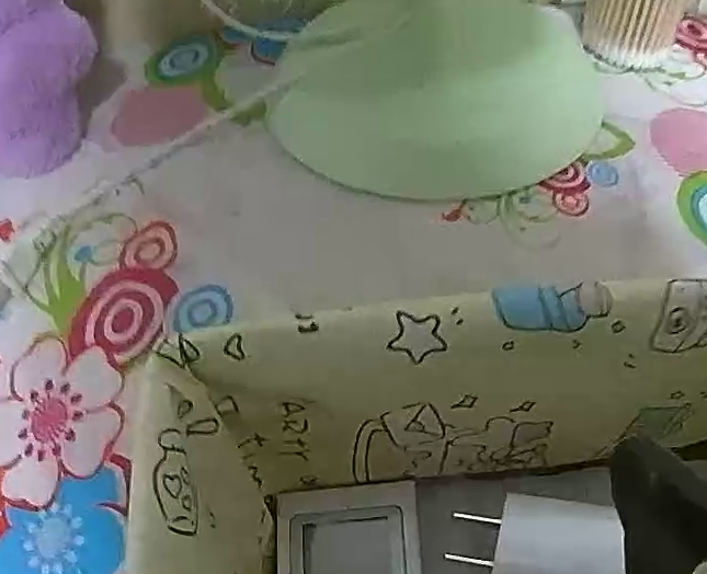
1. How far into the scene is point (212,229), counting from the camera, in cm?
Looks like 30.9 cm.
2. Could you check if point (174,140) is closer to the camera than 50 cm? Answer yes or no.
yes
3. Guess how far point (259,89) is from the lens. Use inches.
Looks like 14.5 in.
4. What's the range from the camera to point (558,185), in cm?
I'd say 30.6 cm.
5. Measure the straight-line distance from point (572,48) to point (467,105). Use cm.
That's roughly 8.5 cm.
